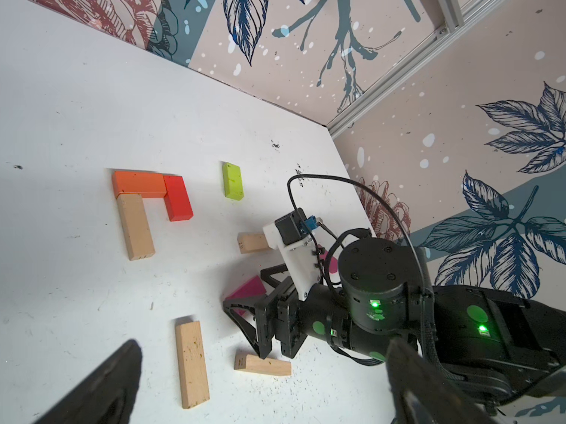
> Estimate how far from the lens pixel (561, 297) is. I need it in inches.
About 22.5 inches.
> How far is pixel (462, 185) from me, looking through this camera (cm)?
I'd estimate 68.6 centimeters.
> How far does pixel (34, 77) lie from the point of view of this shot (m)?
About 0.281 meters from the camera.
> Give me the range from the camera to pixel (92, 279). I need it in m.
It's about 0.244 meters away.
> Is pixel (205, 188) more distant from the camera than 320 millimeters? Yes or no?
yes
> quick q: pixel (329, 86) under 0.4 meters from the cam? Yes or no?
no
